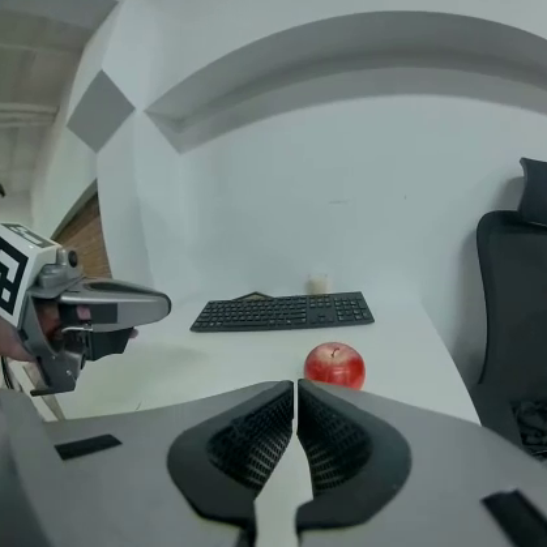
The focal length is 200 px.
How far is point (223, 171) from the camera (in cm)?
61.1
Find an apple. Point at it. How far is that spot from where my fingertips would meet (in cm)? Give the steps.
Where the fingertips would meet: pixel (281, 374), depth ≈ 10.7 cm
Apple: pixel (336, 366), depth ≈ 22.5 cm
Ahead = object depth − fingertip depth = 22.5 − 10.7 = 11.8 cm
Right of the fingertips ≈ 5.9 cm
Down from the fingertips ≈ 4.9 cm
Straight-line distance = √(ahead² + right² + down²) = √(11.8² + 5.9² + 4.9²) = 14.1 cm
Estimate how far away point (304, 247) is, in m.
0.595
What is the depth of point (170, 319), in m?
0.554
